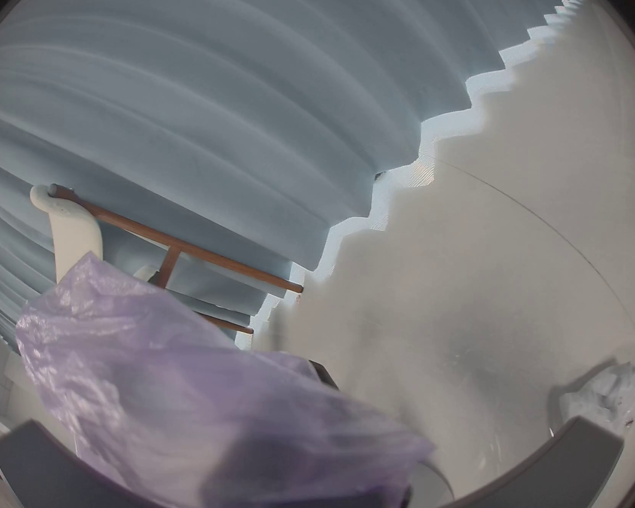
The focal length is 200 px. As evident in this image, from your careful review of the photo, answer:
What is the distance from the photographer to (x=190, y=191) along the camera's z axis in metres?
0.38

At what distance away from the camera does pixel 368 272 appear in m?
0.45

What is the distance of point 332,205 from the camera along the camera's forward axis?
19.25 inches

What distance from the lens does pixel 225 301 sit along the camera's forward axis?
677 mm

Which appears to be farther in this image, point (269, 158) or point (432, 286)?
point (269, 158)

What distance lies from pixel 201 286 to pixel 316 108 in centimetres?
63.7

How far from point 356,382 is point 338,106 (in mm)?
548

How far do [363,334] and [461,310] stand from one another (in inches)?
7.57

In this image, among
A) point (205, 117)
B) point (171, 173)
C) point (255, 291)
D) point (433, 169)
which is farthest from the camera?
point (255, 291)

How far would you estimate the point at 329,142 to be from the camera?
0.42 meters

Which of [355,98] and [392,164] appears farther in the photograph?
[392,164]

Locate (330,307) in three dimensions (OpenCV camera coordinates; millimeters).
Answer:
(33, 136, 490)

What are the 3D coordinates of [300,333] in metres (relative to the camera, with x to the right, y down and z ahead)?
(-0.046, 0.225, 0.534)

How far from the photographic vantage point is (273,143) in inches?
13.28

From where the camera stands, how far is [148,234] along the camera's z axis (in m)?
0.38

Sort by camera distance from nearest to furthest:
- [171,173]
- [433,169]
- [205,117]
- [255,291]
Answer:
[205,117], [171,173], [433,169], [255,291]

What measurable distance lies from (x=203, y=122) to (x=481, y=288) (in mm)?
562

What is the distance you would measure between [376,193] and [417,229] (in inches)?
7.72

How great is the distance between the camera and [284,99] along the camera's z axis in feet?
1.20

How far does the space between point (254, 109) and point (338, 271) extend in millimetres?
421

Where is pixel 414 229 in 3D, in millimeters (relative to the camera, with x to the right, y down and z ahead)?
(203, -52, 394)

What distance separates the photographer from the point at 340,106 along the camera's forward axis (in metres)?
0.35

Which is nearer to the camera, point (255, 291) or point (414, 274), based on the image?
point (414, 274)
